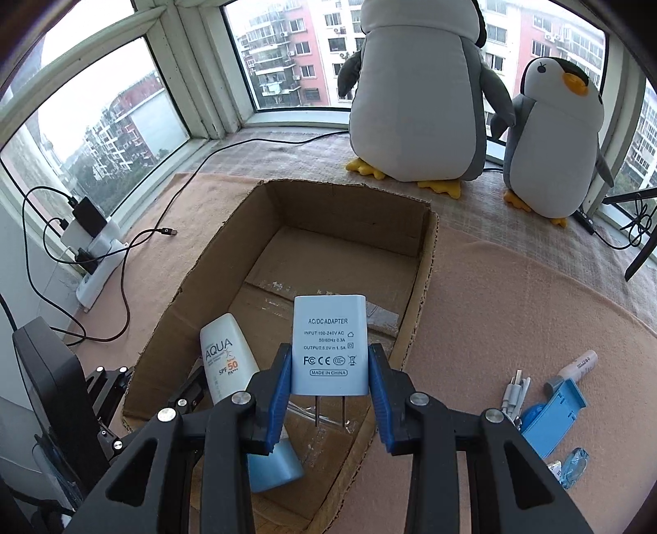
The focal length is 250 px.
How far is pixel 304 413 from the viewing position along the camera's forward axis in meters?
0.17

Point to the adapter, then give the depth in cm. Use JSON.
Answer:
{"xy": [329, 346], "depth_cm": 10.5}

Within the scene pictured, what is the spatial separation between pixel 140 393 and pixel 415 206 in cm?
26.8

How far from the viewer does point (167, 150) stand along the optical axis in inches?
16.04

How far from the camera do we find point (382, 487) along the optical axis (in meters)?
0.14

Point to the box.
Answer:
(423, 263)

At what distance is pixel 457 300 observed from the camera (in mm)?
204

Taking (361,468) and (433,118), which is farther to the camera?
(433,118)

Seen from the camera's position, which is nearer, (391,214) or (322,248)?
(391,214)

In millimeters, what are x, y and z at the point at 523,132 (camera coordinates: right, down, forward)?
(217, -172, 182)

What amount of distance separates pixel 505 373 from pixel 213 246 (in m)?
0.27

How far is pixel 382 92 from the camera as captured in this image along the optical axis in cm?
20.9

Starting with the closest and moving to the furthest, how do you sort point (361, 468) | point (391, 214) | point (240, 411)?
point (240, 411) → point (361, 468) → point (391, 214)

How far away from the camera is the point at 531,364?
162mm

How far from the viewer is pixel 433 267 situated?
0.23m

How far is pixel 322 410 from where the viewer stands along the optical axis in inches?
6.79

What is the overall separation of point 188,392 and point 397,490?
0.573 feet

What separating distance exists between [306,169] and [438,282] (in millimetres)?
243

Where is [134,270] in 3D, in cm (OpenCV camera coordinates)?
(-28.8, -2.2, 29.2)
